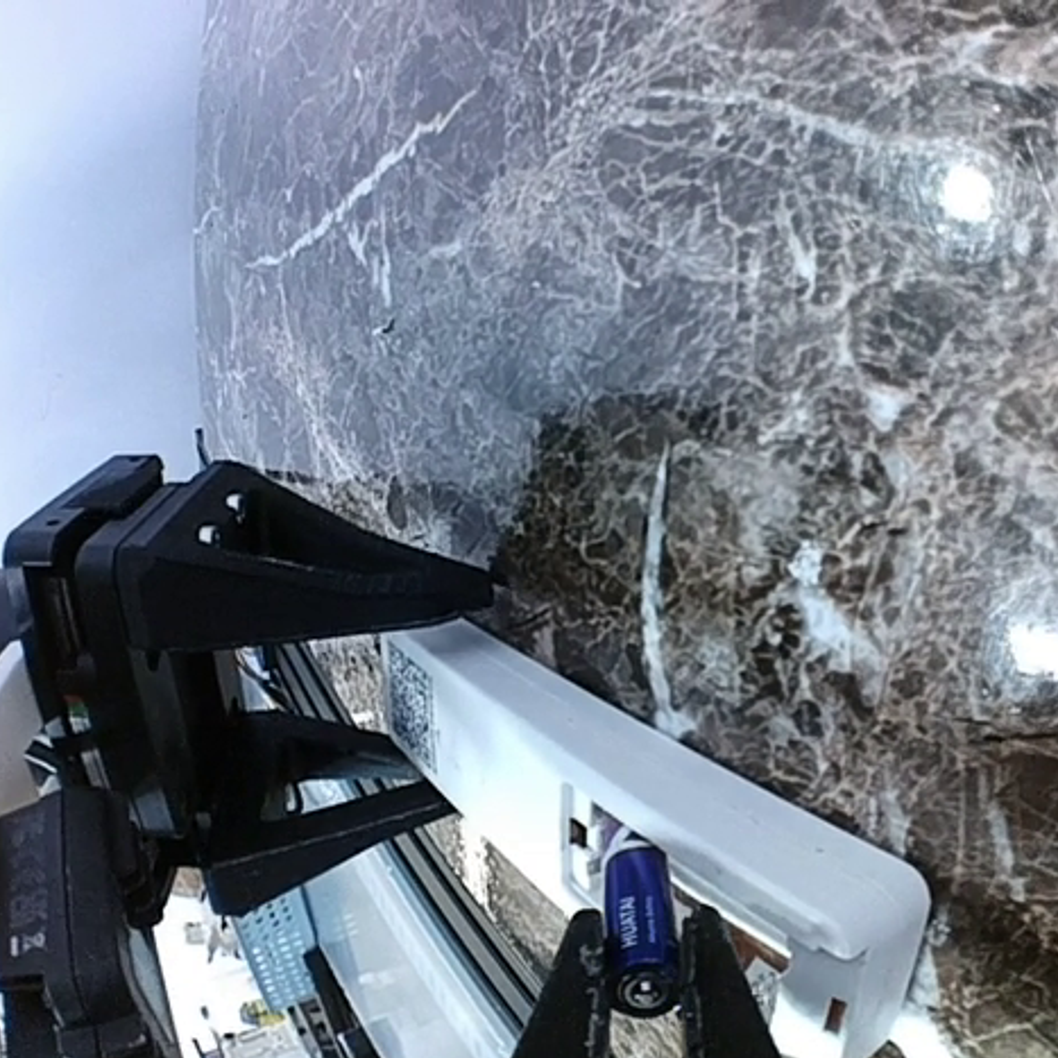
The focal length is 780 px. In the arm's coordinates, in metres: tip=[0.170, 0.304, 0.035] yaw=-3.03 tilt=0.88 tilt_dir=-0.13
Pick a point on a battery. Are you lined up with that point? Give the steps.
Battery: at (642, 934)
Spot straight below the gripper: (645, 939)
Gap right in the image ≈ 0.001 m
Gap up in the image ≈ 0.004 m
Image right, in the arm's axes = (cos(yaw), sin(yaw)) = (cos(-3.03), sin(-3.03)) = (-0.994, -0.111)
Image up, in the arm's axes = (-sin(yaw), cos(yaw)) = (0.111, -0.994)
Move = gap right · image right + gap up · image up = 0.001 · (-0.994, -0.111) + 0.004 · (0.111, -0.994) = (-0.001, -0.004) m
New position = tip + move = (0.170, 0.304) + (-0.001, -0.004) = (0.169, 0.300) m
Distance to move = √((-0.001)² + (-0.004)²) = 0.004 m
Lined up (within 0.02 m)? 0.004 < 0.02, so yes
